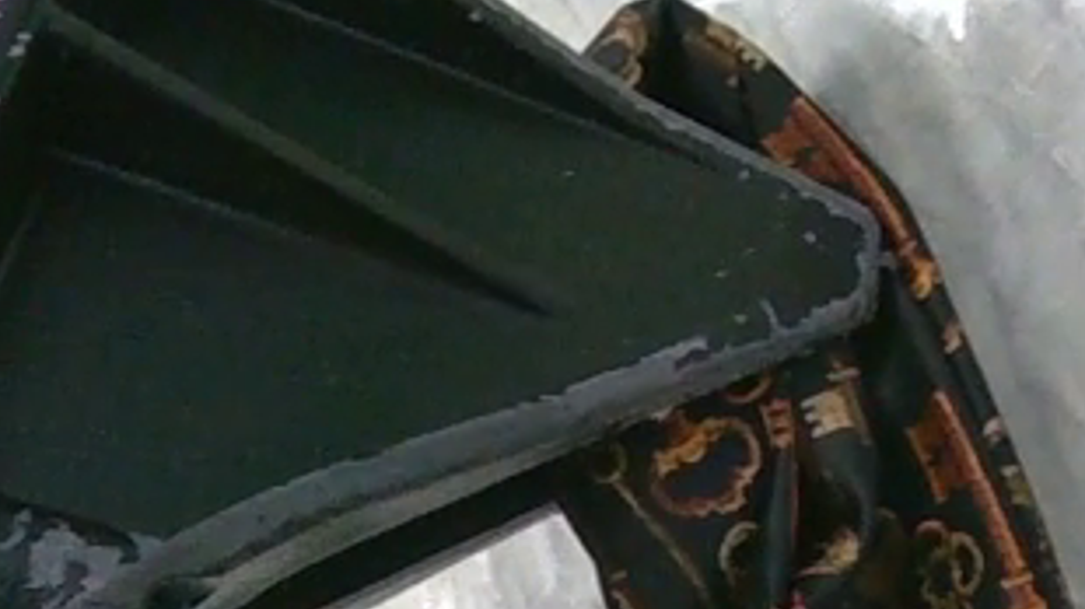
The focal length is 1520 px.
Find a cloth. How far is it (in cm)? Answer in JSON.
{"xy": [806, 519], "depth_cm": 15.2}
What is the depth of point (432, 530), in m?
0.16
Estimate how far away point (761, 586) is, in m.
0.15
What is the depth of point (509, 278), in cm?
13.2
